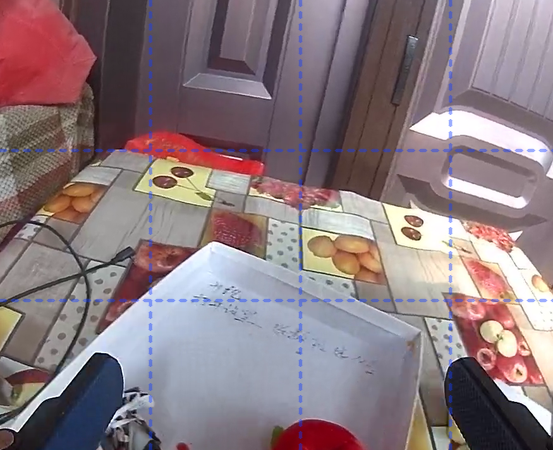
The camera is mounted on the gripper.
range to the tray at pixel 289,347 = 37.2 centimeters
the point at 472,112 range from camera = 84.4 centimeters
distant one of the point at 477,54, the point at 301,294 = the point at 477,54
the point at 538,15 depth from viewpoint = 68.6 centimeters
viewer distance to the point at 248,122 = 90.4 centimeters
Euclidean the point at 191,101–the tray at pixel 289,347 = 69.9 centimeters
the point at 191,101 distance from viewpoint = 88.9 centimeters
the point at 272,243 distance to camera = 52.9 centimeters
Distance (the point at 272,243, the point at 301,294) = 13.3 centimeters
